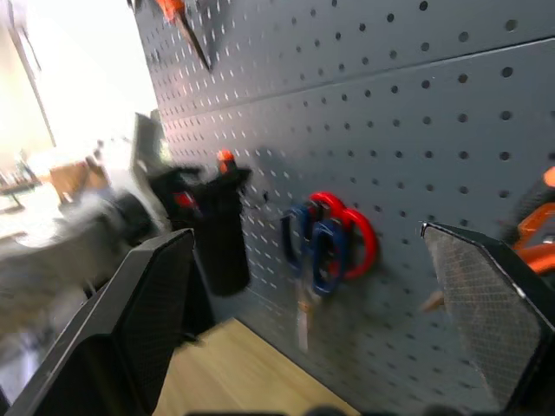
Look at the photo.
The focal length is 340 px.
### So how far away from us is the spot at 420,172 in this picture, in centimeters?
The depth is 24.6 centimeters.

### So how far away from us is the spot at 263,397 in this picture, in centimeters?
The depth is 46.1 centimeters.

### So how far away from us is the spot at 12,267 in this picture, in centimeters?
The depth is 21.9 centimeters.

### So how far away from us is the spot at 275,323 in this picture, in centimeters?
The depth is 52.0 centimeters.

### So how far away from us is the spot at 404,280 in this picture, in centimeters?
The depth is 28.9 centimeters.

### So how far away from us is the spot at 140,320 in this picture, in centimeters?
The depth is 7.0 centimeters.

